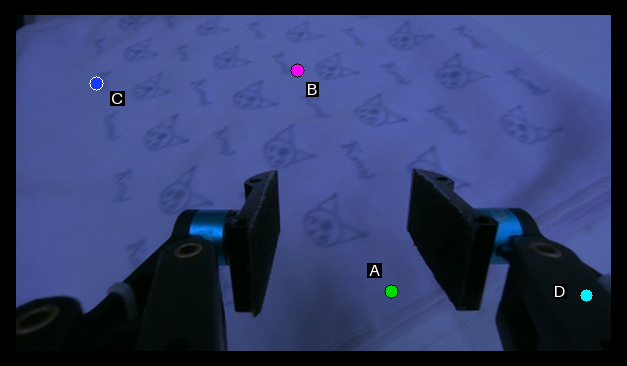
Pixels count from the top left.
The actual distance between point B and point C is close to one hundred fifty-six millimetres.
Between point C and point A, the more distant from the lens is point C.
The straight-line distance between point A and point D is eighty-two millimetres.
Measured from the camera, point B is two hundred seventeen millimetres away.
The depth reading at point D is fifty-three millimetres.
